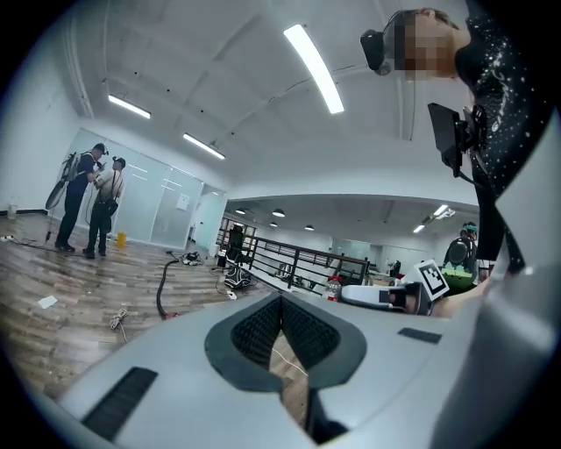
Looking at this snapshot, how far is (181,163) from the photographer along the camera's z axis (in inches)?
134.63

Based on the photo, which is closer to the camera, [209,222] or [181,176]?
[181,176]

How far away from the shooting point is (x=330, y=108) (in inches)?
54.46

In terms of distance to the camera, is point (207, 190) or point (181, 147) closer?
point (181, 147)

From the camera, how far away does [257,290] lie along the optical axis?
2.323m

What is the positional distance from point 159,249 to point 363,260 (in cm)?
479.0

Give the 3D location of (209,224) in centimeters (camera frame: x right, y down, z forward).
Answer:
(-273.9, -1.9, 479.9)

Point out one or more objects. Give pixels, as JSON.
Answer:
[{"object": "hose", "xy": [159, 295]}]

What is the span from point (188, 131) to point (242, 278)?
4609 millimetres

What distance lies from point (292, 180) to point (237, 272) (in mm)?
2462

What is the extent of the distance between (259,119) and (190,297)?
396.4 centimetres

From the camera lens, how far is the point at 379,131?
6.584ft

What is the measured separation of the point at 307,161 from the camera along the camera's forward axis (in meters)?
3.055

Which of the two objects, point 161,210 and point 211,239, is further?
point 211,239

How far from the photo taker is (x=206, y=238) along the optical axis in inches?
187.92

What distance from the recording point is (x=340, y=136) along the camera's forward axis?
2627 millimetres

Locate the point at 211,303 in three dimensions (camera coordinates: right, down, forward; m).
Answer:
(-0.890, 1.019, 1.459)

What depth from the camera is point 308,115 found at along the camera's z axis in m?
2.419
